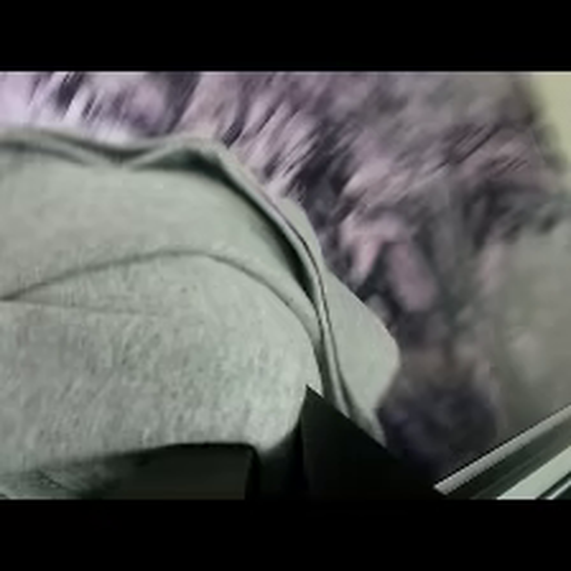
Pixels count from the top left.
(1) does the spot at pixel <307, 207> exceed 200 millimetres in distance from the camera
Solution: Yep
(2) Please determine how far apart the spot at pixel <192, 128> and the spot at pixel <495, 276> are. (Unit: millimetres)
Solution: 406
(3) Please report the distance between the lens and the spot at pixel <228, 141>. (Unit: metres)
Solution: 0.524
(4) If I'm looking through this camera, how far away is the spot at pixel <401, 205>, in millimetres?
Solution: 641
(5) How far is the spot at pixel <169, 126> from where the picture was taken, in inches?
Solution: 19.4
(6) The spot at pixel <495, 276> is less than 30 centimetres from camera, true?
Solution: Nope
